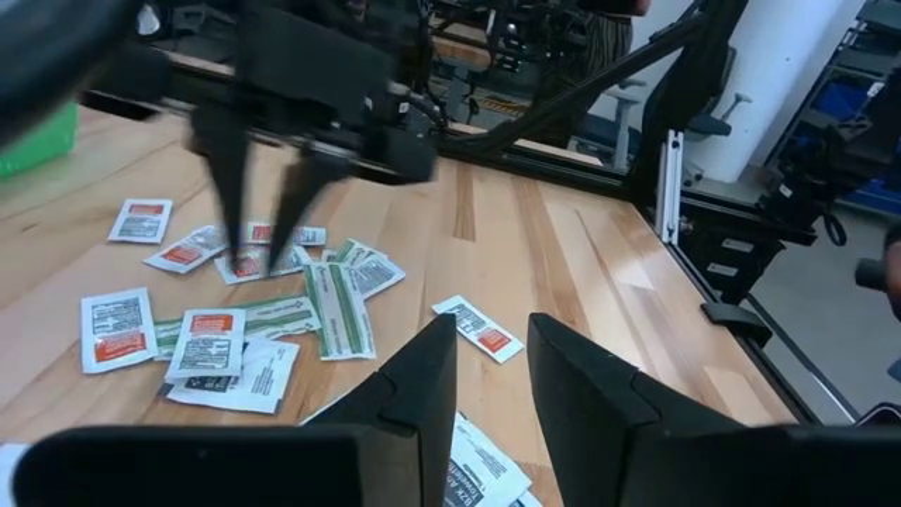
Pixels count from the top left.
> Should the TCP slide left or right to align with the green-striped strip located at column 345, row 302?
From what I can see, left.
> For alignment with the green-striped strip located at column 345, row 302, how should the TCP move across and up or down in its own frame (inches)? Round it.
Aligning the claw with the green-striped strip located at column 345, row 302 in gripper coordinates takes 3 in to the left and 3 in down.
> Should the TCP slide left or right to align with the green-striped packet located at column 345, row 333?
From what I can see, left.
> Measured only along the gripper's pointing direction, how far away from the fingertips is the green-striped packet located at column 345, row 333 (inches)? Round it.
6 in.
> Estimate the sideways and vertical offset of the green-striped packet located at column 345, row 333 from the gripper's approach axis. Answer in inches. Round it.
It's 3 in to the left and 3 in down.
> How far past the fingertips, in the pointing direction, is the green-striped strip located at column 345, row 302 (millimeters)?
184 mm from the fingertips.
